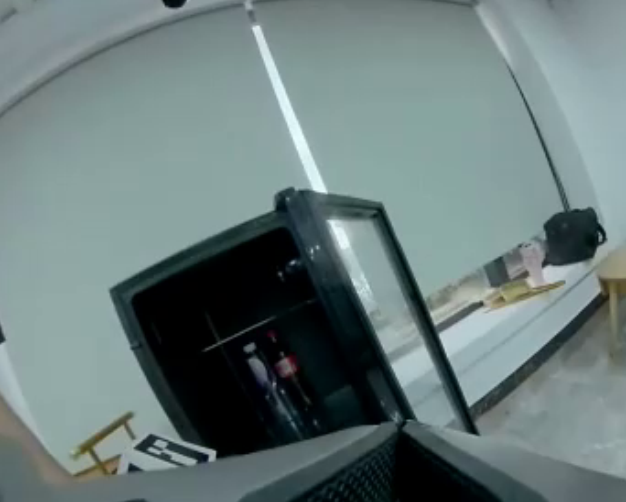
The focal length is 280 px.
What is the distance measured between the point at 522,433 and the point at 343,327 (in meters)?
1.023

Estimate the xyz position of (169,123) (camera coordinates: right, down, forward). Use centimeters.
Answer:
(-69.2, -59.0, 127.9)

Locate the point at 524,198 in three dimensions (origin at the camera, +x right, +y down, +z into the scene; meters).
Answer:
(1.340, -0.389, 1.452)

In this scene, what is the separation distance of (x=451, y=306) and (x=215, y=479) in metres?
1.534

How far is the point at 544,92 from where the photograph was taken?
143.0 centimetres

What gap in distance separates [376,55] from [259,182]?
1.012 m

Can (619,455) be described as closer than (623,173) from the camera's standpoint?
Yes

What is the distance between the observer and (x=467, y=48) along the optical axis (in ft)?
5.168

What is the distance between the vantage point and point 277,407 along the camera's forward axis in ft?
2.350

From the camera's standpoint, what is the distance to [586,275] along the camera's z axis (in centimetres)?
116.6

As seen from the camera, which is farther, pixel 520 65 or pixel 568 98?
pixel 520 65

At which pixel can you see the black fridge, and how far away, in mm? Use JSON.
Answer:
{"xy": [248, 341], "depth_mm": 778}

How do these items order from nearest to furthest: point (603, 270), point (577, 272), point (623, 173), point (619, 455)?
point (619, 455)
point (603, 270)
point (577, 272)
point (623, 173)

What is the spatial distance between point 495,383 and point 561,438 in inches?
16.61

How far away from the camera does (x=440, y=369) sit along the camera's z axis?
27.59 inches

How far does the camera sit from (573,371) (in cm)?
85.5

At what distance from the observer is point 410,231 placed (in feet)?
4.293

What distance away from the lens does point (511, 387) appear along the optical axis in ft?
3.344
